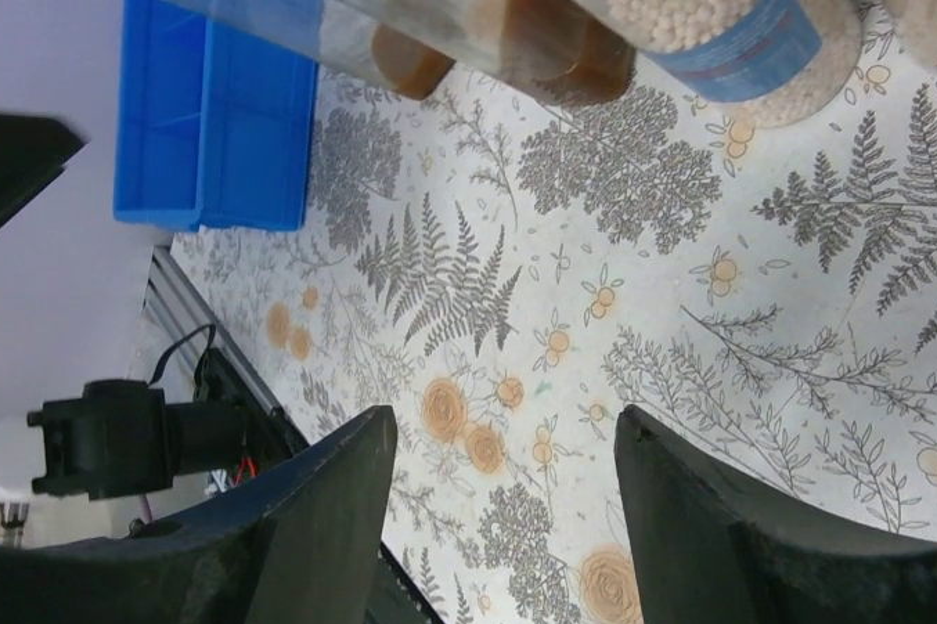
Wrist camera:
Are the gripper and the white-lidded jar @ [763, 54] aligned to within 2 inches?

no

By how much should the gripper move forward to bring its tips level with the white-lidded jar @ [763, 54]?

4.3 inches

